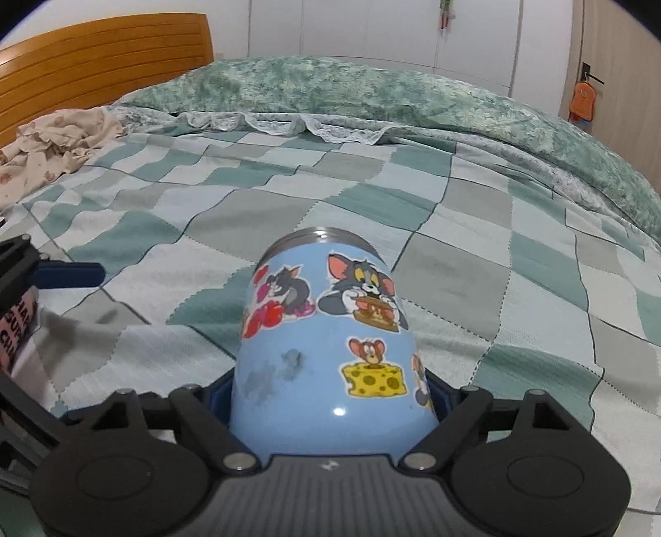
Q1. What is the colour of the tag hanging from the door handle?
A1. The tag hanging from the door handle is orange.

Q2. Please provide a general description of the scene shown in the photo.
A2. The photo shows a bedroom with a bed covered by a patchwork-patterned spread. In the foreground, a dark gripper is positioned around a cylindrical container decorated with cartoon stickers. Pale cabinet doors and a wooden door are visible in the background.

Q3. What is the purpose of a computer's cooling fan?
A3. A cooling fan moves air through the computer to carry heat away from its components.

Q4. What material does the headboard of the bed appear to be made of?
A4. The headboard appears to be made of wood.

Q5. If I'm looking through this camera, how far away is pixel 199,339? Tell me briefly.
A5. Somewhere near 0.177 m.

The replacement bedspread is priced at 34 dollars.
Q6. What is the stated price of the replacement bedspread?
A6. 34 dollars

